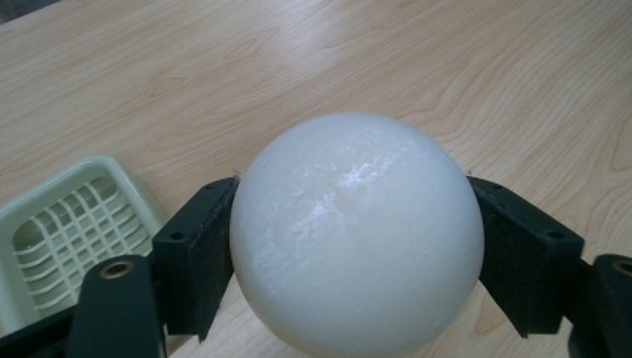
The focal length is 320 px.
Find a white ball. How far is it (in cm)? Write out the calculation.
Location: (356, 224)
Edges: (231, 234), (482, 234)
Size in pixels = 482 - 231 = 251 px
True size ≈ 6.0 cm
Distance from the camera = focal length * true size / size in pixels = 320 * 6.0 / 251 = 7.6 cm
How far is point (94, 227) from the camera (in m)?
0.20
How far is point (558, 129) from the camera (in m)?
0.24
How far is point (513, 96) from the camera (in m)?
0.26
